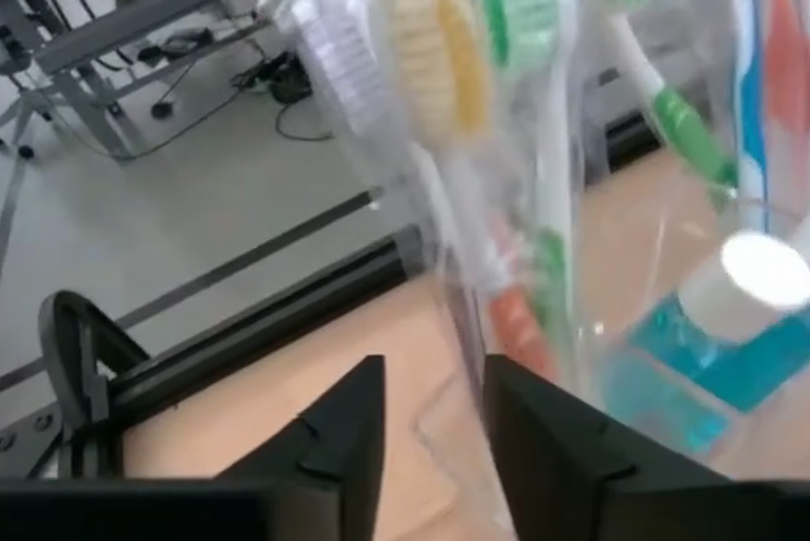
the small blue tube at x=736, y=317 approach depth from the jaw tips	1.7cm
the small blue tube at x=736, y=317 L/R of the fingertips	right
